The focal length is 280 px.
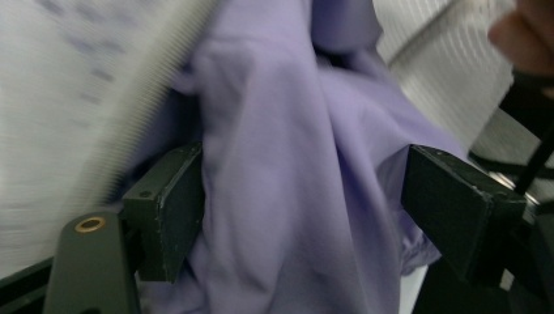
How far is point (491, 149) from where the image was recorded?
3.968ft

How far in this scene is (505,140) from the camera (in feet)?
4.113

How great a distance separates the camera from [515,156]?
1223 millimetres

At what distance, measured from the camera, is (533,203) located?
1.108m

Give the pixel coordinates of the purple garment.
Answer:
[294, 131]
